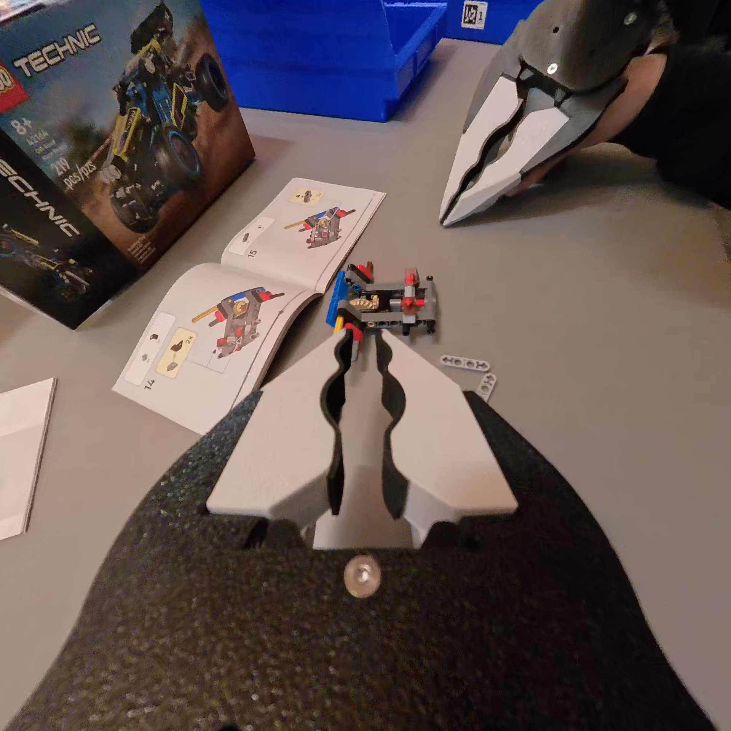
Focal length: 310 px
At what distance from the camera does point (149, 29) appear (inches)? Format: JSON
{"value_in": 8.6}
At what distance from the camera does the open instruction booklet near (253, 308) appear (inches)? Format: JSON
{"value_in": 8.5}
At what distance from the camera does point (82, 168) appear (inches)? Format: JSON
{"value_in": 8.2}
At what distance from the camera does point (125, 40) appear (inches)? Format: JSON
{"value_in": 8.2}
